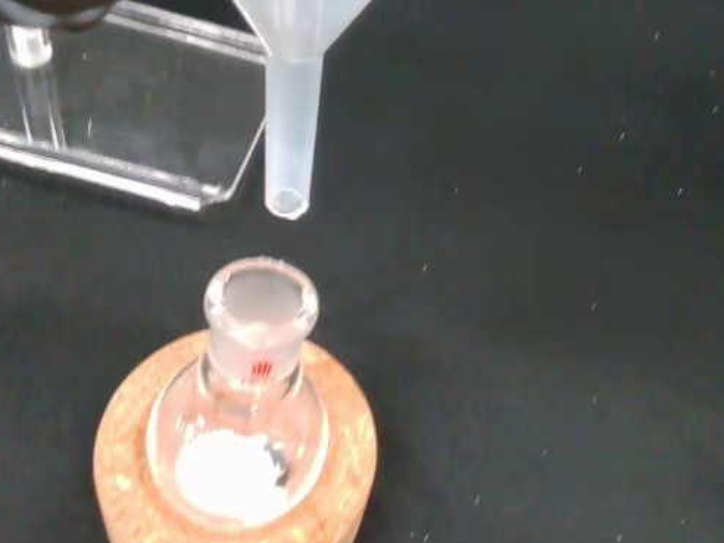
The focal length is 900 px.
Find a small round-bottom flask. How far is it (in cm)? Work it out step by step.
Location: (237, 426)
Endpoints: (185, 367), (327, 432)
Size in the image = sqrt((327 - 185)^2 + (432 - 367)^2) = 156 px
Real size: about 4.4 cm
Depth = focal length * real size / size in the image = 900 * 4.4 / 156 = 25.4 cm
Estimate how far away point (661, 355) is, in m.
0.34
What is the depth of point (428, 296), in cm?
33.7
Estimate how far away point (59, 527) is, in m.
0.26
